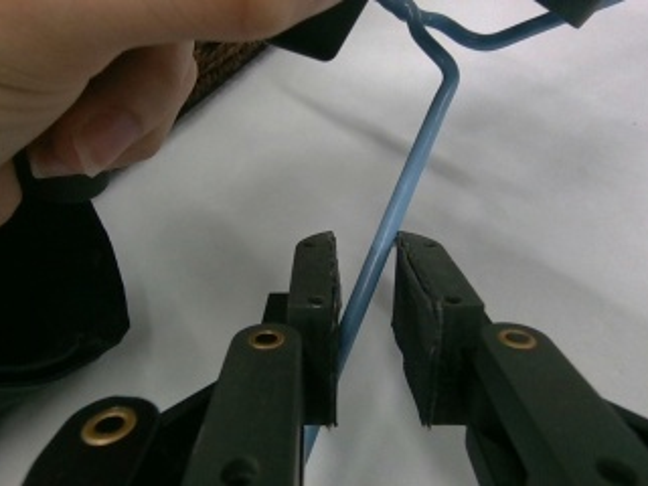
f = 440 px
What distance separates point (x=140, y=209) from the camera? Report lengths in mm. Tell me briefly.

The depth of point (x=140, y=209) is 191 mm.

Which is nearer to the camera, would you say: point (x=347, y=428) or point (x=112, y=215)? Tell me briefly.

Looking at point (x=347, y=428) and point (x=112, y=215), the camera sits closer to point (x=347, y=428).

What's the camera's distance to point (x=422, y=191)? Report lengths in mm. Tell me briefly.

From the viewpoint of this photo, point (x=422, y=191) is 146 mm away.

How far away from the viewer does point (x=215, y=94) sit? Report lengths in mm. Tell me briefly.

The camera is separated from point (x=215, y=94) by 214 mm.

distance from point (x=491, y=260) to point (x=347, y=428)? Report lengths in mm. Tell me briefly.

Between point (x=491, y=260) and point (x=347, y=428), the distance is 62 mm.

